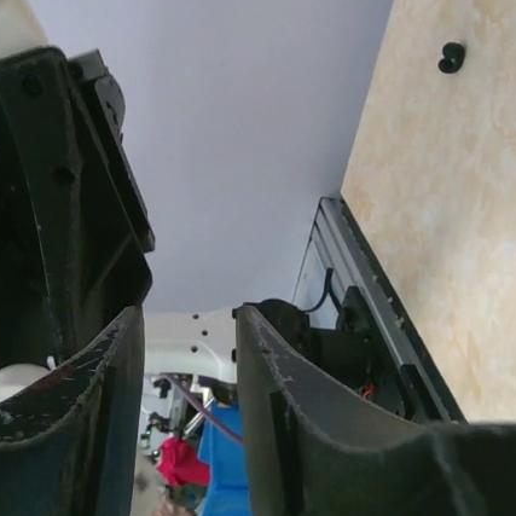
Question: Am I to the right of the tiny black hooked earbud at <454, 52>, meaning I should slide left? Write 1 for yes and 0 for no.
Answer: 0

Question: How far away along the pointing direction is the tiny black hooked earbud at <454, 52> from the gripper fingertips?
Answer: 33.2 centimeters.

